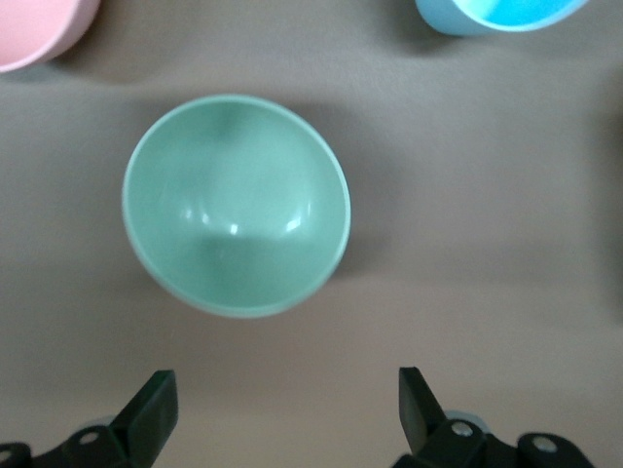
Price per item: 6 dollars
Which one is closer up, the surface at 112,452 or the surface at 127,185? The surface at 112,452.
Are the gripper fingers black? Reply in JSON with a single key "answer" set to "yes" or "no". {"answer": "yes"}
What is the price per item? The price per item is 6 dollars.
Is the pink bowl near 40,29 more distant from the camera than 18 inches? No.
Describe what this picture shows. A view from above shows a green bowl on a plain greyish surface, with parts of a pink and a blue container at the top edge and two black gripper fingers at the bottom.
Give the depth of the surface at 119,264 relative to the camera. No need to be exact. 12 inches.
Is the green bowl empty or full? The green bowl is empty.
